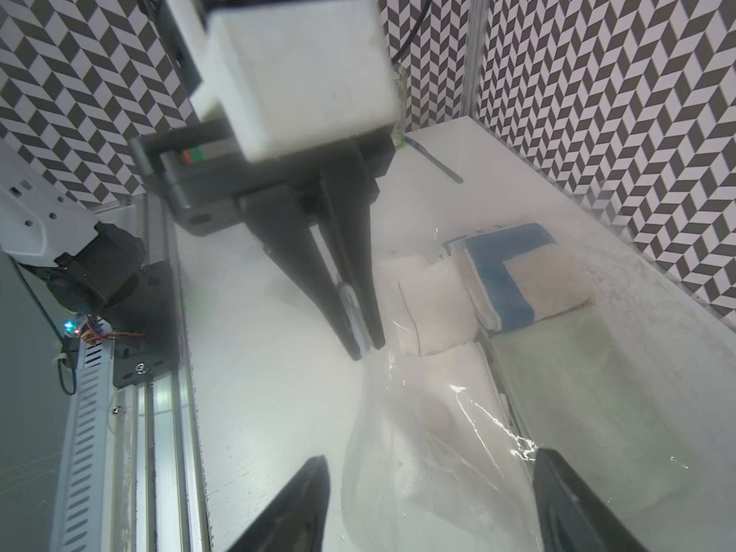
Along the viewing direction, how far away is the folded towel at pixel (536, 282) in inches? From where the picture was taken, the folded towel at pixel (536, 282) is about 18.2 inches away.
Need depth of the surface at (485, 359) from the camera. In inches, please. The range from the camera to the surface at (485, 359) is 15.2 inches.
Estimate depth: the surface at (471, 151). In inches, please. In this image, the depth of the surface at (471, 151) is roughly 28.0 inches.
What distance is the surface at (281, 125) from the camera at in inches? The surface at (281, 125) is at a depth of 2.7 inches.
Estimate the distance from the camera to the surface at (45, 429). In inches, please. Relative to the camera, the surface at (45, 429) sits at a depth of 15.4 inches.
Does the surface at (420, 89) appear deeper in the image than the surface at (319, 426)? Answer yes or no. Yes.
